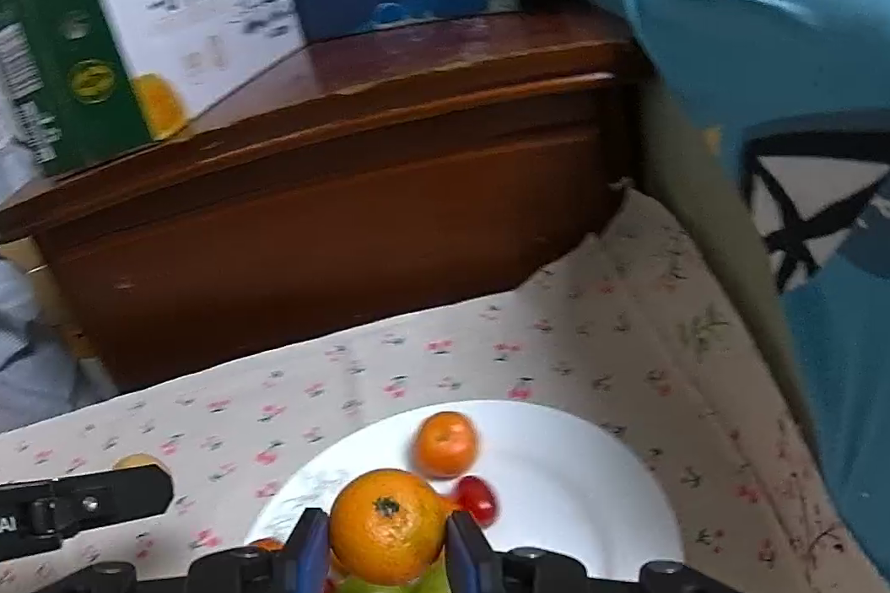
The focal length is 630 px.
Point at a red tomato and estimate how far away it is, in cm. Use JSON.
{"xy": [469, 493], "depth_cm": 28.6}
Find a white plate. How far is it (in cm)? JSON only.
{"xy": [572, 493], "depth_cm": 28.9}
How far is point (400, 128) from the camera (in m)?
0.374
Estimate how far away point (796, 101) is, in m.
0.157
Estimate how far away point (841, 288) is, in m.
0.152
